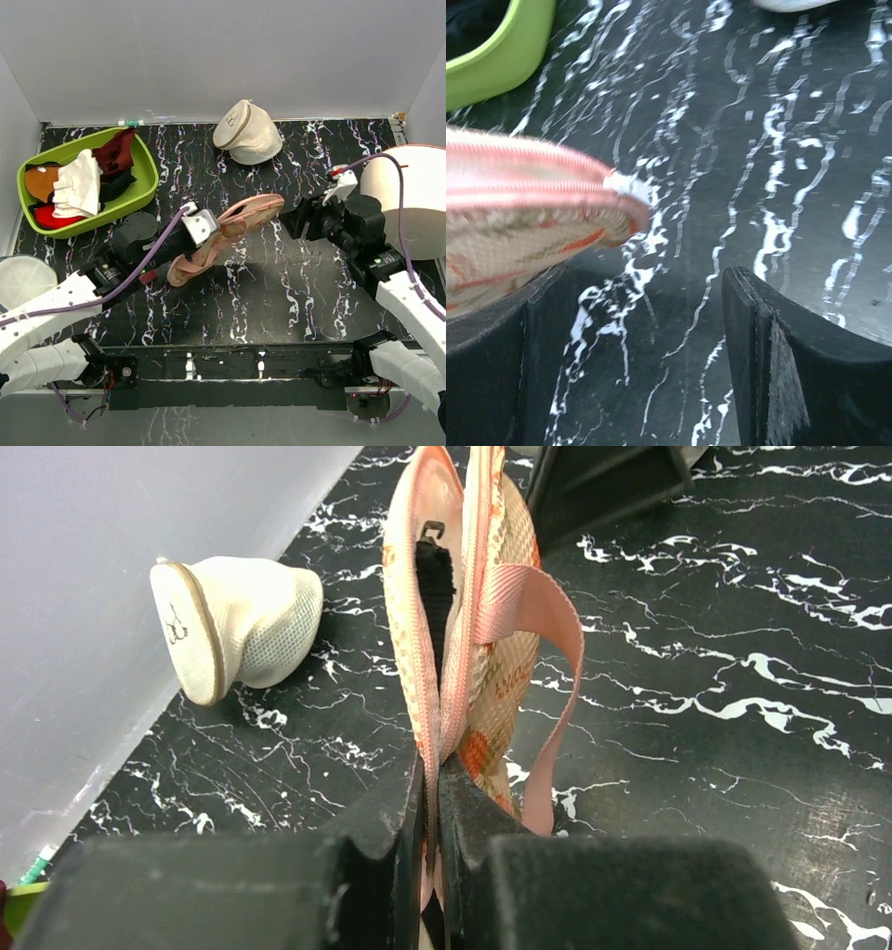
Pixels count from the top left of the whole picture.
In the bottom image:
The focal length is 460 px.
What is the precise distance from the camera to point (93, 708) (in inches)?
21.46

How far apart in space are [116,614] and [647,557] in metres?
0.596

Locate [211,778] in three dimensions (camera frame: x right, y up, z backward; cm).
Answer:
(-24.8, -8.3, -49.6)

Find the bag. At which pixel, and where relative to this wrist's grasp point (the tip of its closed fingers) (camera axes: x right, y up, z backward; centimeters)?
(494, 623), offset (1.7, 4.0, 2.6)

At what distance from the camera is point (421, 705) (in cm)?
11.3

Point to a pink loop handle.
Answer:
[546, 646]

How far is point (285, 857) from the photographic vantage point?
1.32 inches

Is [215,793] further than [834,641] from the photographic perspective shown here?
Yes

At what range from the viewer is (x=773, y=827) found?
0.297 meters

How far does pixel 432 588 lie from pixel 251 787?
16.24 inches

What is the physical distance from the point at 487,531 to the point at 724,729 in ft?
0.973

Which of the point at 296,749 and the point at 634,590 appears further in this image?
the point at 296,749

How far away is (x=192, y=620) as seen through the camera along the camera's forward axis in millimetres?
442

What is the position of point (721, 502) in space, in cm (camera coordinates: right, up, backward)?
(27.4, 19.4, -43.5)

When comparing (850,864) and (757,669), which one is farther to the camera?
(757,669)

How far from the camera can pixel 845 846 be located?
0.916ft

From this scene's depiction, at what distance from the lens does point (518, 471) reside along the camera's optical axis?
55.8cm

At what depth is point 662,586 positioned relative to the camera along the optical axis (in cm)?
41.4

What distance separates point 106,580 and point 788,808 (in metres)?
0.690
